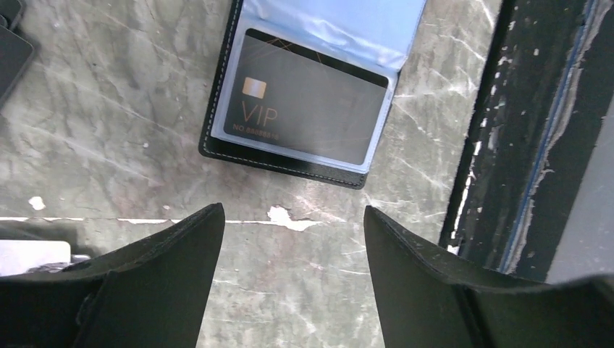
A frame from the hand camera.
Give the true size of the thin dark credit card at (308, 99) along its longest axis. (Unit: inches)
3.3 inches.
How wide is the thin dark credit card at (308, 99) from the gripper's point of view (inches)?
2.1 inches.
How far from the camera would you say the thin dark credit card at (308, 99) is (inches)?
6.7 inches.
